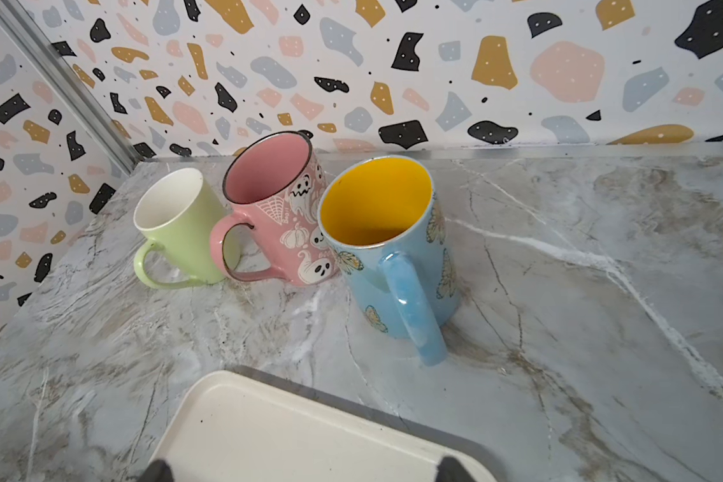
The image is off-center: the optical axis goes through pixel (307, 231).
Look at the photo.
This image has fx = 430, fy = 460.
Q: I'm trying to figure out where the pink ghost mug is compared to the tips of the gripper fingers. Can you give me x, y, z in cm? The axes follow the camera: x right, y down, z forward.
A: (-2.5, -11.9, 31.4)
